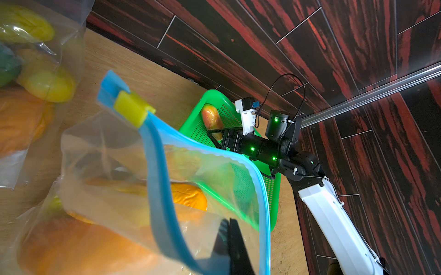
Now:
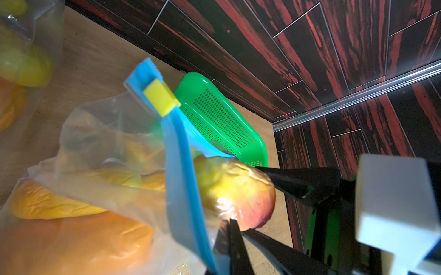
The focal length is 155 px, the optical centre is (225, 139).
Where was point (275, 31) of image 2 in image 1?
[278, 37]
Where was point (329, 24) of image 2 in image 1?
[332, 27]
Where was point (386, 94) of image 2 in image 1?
[399, 92]
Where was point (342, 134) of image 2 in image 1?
[353, 135]
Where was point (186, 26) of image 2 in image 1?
[192, 38]
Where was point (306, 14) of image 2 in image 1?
[308, 19]
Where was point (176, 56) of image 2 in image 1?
[183, 66]
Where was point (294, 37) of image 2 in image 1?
[297, 41]
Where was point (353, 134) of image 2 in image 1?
[364, 135]
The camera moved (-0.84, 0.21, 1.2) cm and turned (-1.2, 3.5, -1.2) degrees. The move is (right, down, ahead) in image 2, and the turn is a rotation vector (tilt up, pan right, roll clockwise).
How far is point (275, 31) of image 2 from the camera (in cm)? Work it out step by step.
Match in image 1: (278, 37)
Lens distortion: small, but non-square pixels can throw off triangulation
Depth ≈ 38.5 cm
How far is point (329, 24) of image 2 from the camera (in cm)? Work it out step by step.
Match in image 1: (332, 27)
Lens distortion: small, but non-square pixels can throw off triangulation
Depth ≈ 37.6 cm
